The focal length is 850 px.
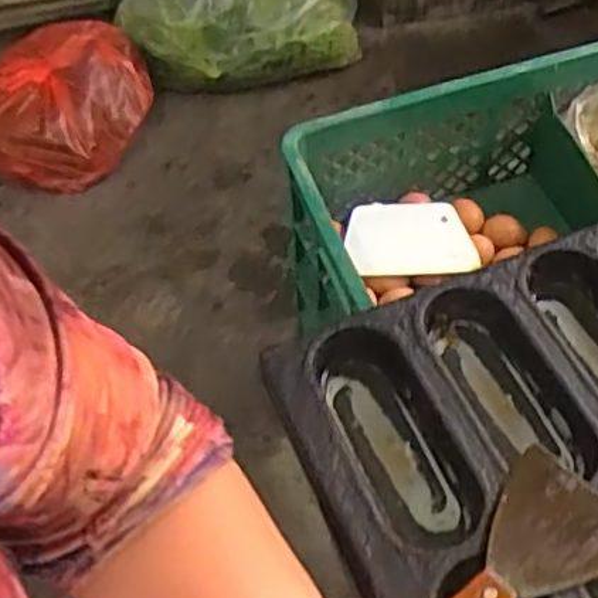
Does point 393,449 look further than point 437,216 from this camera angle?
No

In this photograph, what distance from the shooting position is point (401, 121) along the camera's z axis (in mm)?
903

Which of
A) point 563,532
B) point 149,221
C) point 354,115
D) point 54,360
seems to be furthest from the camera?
point 149,221

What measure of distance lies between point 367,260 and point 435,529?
379mm

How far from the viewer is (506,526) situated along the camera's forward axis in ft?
1.863

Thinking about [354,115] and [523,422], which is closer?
[523,422]

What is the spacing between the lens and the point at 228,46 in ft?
5.694

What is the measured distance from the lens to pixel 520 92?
0.945 metres

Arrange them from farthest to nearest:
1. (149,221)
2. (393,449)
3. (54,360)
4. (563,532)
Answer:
1. (149,221)
2. (393,449)
3. (563,532)
4. (54,360)

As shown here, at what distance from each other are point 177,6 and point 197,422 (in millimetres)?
1543

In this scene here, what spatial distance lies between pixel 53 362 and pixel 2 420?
0.033m

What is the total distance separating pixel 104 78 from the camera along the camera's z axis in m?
1.710

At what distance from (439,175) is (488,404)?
39.8 cm

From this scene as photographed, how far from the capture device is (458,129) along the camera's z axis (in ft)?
3.102

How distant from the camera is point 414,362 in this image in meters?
0.652

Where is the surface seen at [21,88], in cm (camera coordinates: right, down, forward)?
(-54.4, -41.5, 169.1)

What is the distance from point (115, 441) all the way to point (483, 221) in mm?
691

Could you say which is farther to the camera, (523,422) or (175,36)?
(175,36)

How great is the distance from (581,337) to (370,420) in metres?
0.190

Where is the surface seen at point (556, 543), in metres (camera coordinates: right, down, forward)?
(0.168, 0.159, 0.556)

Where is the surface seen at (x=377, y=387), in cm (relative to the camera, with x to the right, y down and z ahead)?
(6.3, 7.0, 67.7)

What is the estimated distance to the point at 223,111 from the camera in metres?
1.918

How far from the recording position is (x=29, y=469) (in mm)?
316
